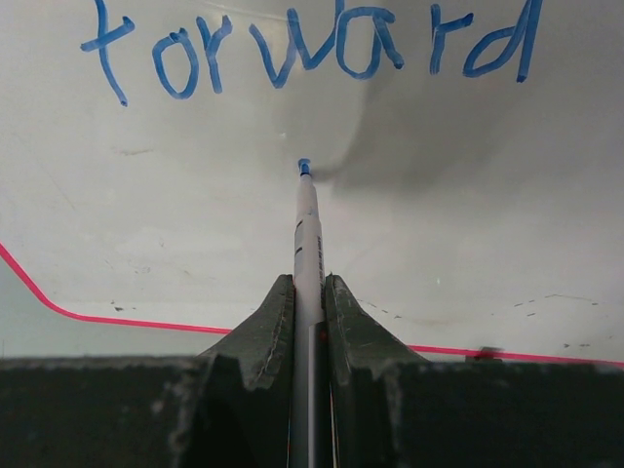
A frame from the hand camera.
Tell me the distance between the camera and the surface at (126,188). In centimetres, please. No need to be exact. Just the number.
20
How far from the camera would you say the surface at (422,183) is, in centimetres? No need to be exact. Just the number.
18
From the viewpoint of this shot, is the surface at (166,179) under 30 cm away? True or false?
True
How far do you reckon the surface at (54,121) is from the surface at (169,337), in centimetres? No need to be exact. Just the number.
18
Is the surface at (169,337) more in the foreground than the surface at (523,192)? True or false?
False
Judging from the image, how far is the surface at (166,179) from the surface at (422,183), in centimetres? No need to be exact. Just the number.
11
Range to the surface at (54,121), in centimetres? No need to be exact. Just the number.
17
